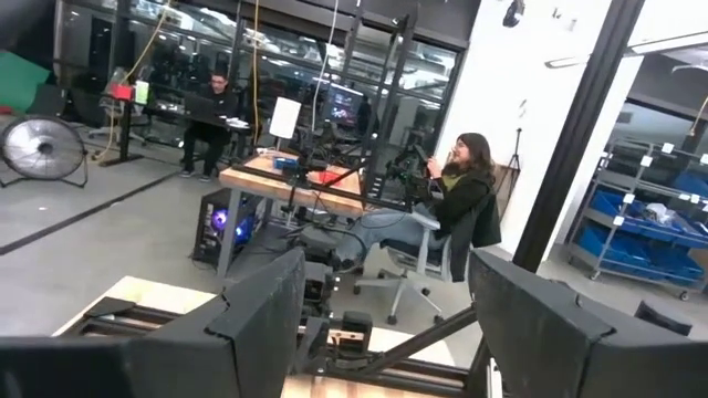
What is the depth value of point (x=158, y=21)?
171.8 in

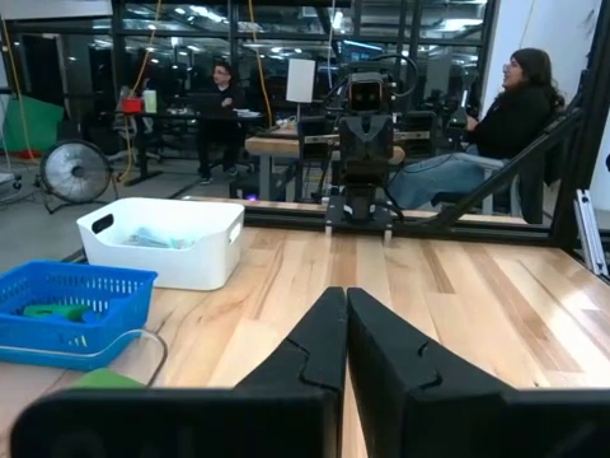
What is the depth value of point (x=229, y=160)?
171.5 in

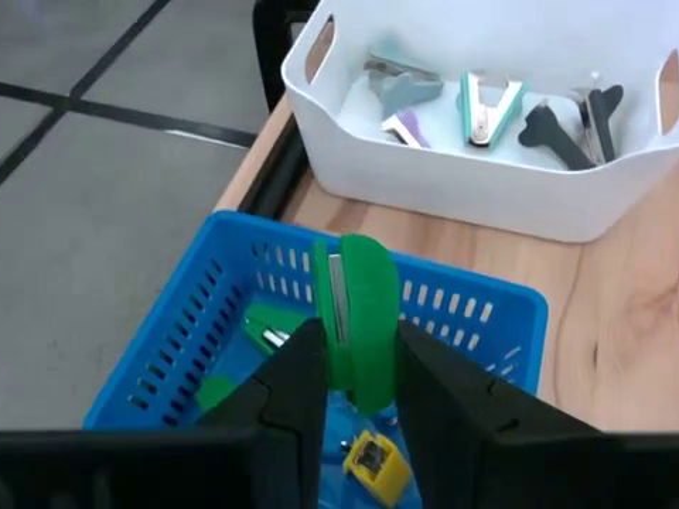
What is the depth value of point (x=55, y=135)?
64.0 in

